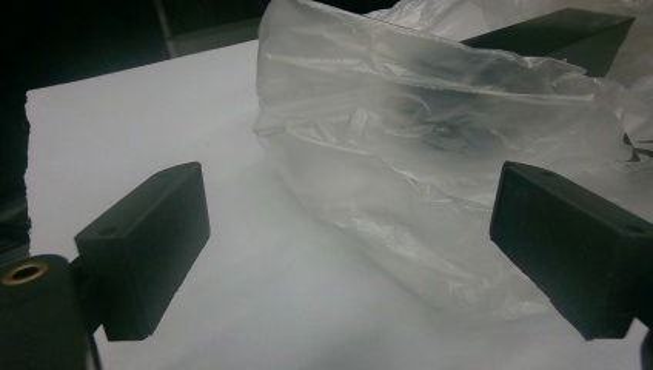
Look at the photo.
(1) Locate the bag with one point.
Solution: (430, 154)
(2) How far is point (273, 327) from me, looking through this camera?
Solution: 15.1 cm.
